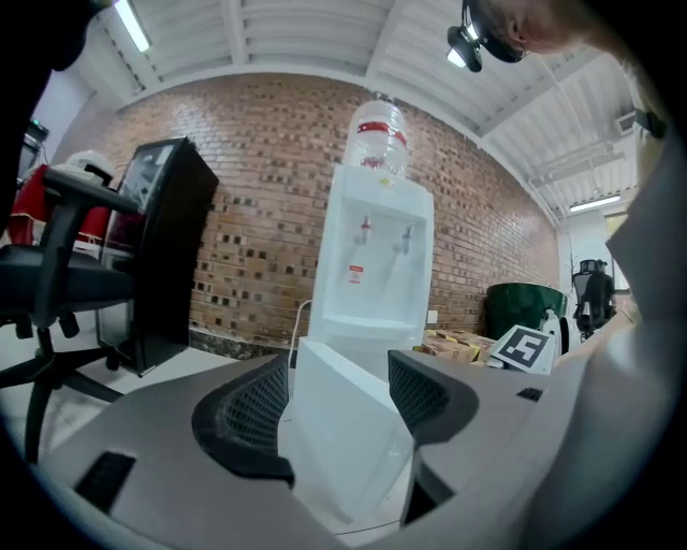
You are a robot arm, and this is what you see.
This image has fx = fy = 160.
farther one between the spot at (325, 134) and the spot at (477, 206) - the spot at (477, 206)
depth reading for the spot at (399, 188) - 15.8 inches
the spot at (414, 165) depth - 43.6 inches
farther object (the spot at (375, 355) | the spot at (434, 162)) - the spot at (434, 162)
the spot at (269, 153) depth - 34.9 inches
measured distance the spot at (269, 153) to the spot at (399, 188) - 38.7 inches
